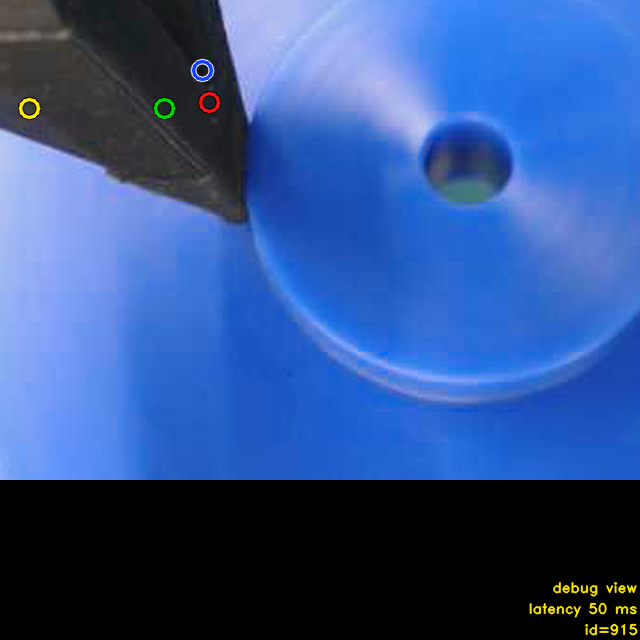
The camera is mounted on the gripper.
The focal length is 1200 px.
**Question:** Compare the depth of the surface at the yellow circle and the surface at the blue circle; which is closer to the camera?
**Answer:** The surface at the yellow circle

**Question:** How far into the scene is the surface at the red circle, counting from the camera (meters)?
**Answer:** 0.141 meters

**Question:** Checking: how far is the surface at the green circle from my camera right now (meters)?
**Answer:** 0.124 meters

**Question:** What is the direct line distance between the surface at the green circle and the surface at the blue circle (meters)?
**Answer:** 0.019 meters

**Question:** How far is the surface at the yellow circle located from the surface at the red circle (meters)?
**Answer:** 0.029 meters

